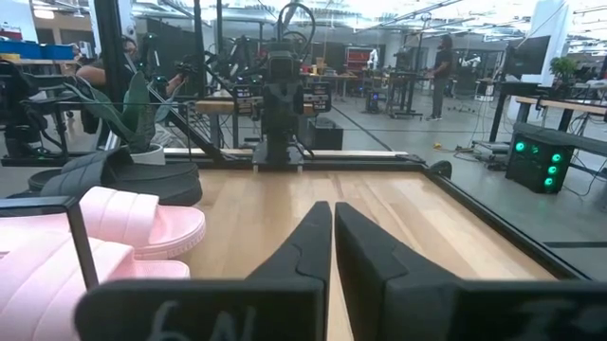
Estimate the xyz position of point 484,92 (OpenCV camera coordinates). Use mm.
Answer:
(2756, -1203, 4662)

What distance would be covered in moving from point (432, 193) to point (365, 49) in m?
4.681

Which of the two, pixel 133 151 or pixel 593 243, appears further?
pixel 593 243

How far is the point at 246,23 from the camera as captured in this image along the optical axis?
357.9 centimetres

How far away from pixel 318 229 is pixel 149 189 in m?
0.418

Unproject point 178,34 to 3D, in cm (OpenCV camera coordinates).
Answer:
(-98.7, -109.0, 244.4)

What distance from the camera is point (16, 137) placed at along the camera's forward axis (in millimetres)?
716

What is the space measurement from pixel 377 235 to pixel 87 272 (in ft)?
0.567

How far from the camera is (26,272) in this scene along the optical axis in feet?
0.712

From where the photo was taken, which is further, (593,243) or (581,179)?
(581,179)

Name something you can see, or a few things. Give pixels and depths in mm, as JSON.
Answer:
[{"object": "pink slides", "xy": [114, 217], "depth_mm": 311}]

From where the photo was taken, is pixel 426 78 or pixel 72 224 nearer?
pixel 72 224

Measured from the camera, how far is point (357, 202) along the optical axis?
1.997 ft

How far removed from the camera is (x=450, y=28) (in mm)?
4723

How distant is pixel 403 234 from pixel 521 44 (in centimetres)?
445.6

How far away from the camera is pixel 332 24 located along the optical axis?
15.362ft

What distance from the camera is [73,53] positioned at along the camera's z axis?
3870 millimetres

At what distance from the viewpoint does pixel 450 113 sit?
496.7 centimetres
